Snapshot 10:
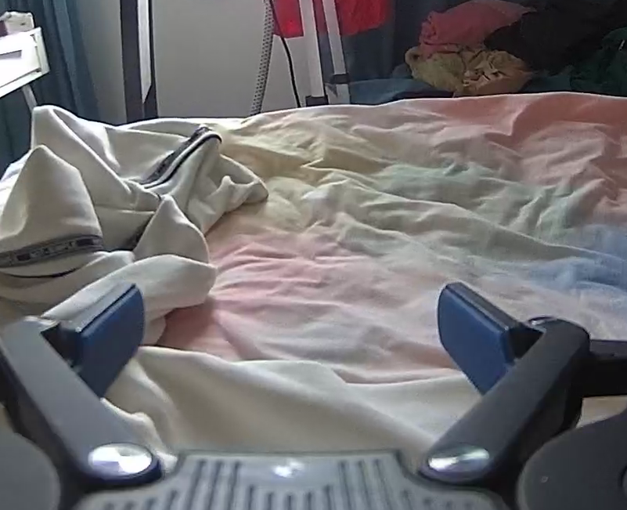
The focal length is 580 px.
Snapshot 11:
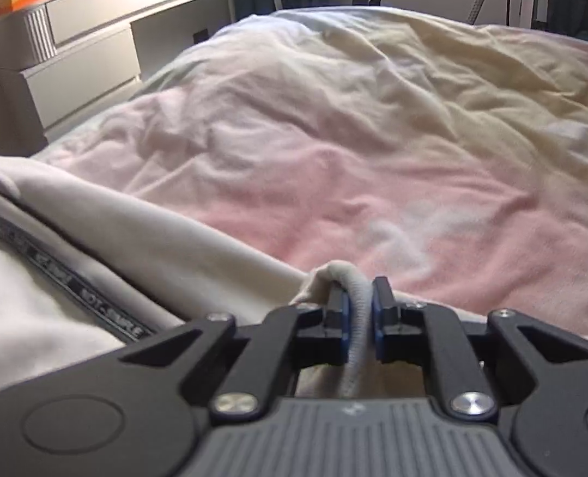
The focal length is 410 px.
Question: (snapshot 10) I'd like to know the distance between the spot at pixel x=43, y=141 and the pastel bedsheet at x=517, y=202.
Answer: As the crow flies, the spot at pixel x=43, y=141 to the pastel bedsheet at x=517, y=202 is 47.5 centimetres.

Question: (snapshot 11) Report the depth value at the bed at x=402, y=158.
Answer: Relative to the camera, the bed at x=402, y=158 sits at a depth of 29.1 centimetres.

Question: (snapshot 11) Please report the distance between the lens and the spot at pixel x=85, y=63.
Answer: Measured from the camera, the spot at pixel x=85, y=63 is 92.1 centimetres away.

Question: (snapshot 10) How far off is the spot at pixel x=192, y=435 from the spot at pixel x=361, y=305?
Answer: The spot at pixel x=361, y=305 and the spot at pixel x=192, y=435 sit about 18.8 centimetres from each other.

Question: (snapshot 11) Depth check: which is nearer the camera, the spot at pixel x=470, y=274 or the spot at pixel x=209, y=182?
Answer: When the spot at pixel x=470, y=274 and the spot at pixel x=209, y=182 are compared by distance to the camera, the closer is the spot at pixel x=470, y=274.

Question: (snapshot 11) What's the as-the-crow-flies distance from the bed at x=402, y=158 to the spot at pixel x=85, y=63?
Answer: The vector from the bed at x=402, y=158 to the spot at pixel x=85, y=63 has a length of 99.4 centimetres.

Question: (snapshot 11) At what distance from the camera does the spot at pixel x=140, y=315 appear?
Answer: The range from the camera to the spot at pixel x=140, y=315 is 18.7 centimetres.

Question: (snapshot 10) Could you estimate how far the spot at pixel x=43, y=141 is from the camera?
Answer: The camera sees the spot at pixel x=43, y=141 at a depth of 52.4 centimetres.

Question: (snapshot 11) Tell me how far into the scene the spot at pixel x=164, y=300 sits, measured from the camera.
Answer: Relative to the camera, the spot at pixel x=164, y=300 sits at a depth of 19.3 centimetres.

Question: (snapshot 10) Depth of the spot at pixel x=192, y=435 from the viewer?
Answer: The spot at pixel x=192, y=435 sits 32.2 centimetres from the camera.

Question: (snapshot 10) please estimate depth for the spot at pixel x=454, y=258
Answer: The distance from the camera to the spot at pixel x=454, y=258 is 50.2 centimetres.

